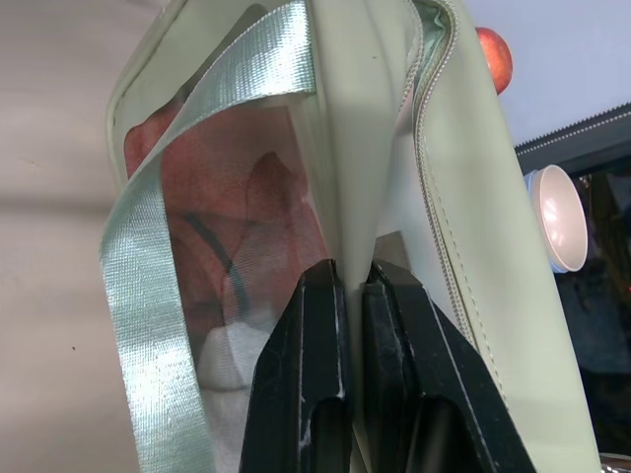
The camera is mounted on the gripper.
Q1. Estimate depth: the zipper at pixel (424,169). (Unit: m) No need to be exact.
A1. 0.12m

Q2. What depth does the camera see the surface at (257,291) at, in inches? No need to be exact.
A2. 6in

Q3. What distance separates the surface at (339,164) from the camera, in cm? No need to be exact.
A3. 8cm

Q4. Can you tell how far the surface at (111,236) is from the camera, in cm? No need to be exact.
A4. 10cm

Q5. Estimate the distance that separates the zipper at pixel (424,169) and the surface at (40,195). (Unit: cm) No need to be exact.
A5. 17cm

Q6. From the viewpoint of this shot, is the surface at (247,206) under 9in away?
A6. Yep

